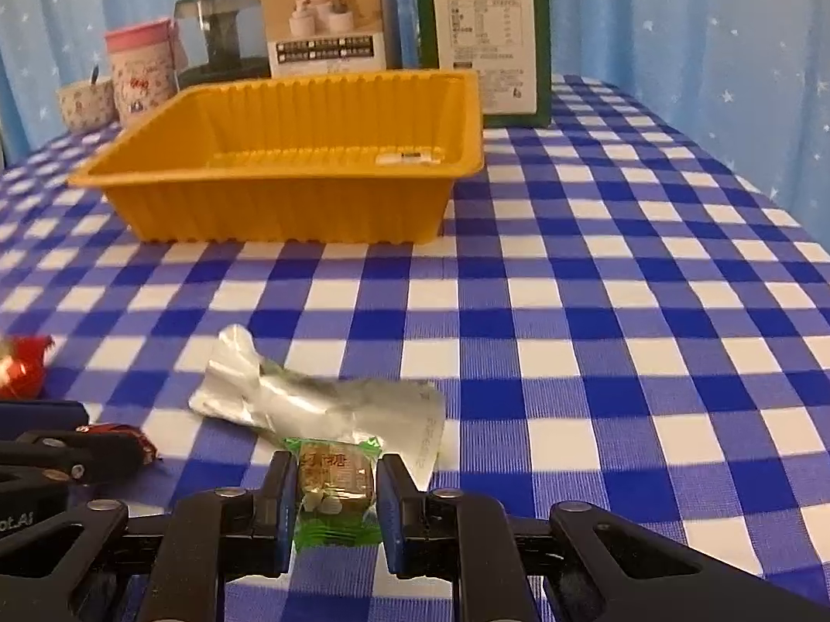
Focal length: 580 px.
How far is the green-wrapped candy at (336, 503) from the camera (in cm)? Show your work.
Physical size ≈ 2.5 cm
Opposite edges: (334, 441), (339, 546)
Apparent size = sqrt((339 - 334)^2 + (546 - 441)^2) = 105 px
Depth = focal length * physical size / apparent size = 580 * 2.5 / 105 = 13.8 cm
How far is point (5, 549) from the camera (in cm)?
7.1
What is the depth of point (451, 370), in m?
0.263
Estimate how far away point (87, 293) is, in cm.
36.0
